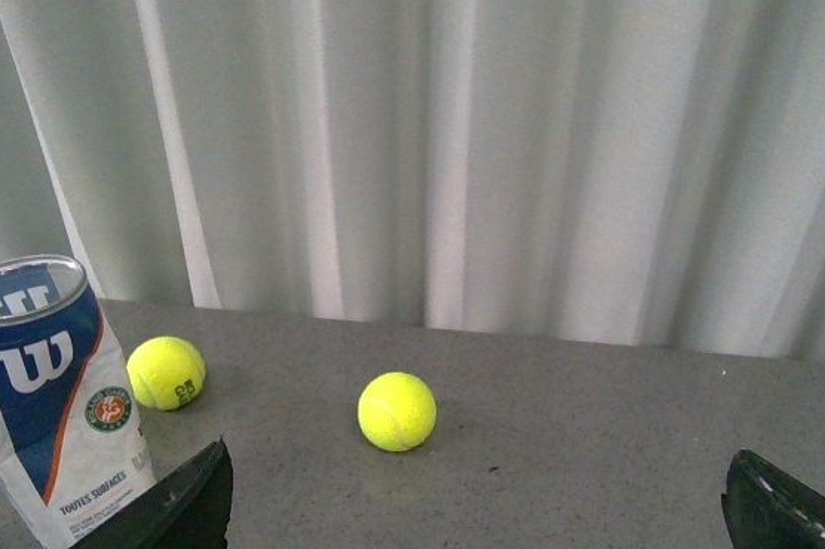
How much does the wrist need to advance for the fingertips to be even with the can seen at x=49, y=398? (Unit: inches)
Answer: 6.6 inches
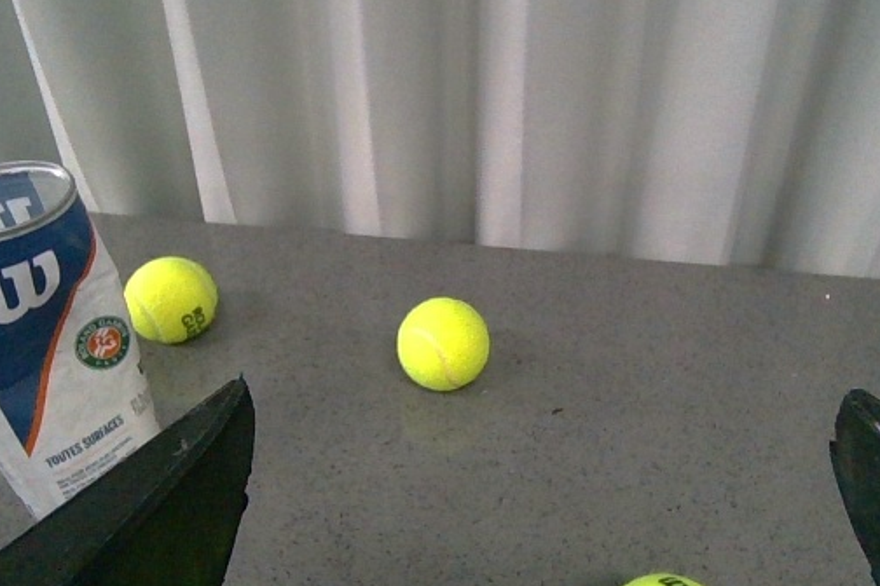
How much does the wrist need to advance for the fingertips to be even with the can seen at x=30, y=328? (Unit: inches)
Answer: 6.4 inches
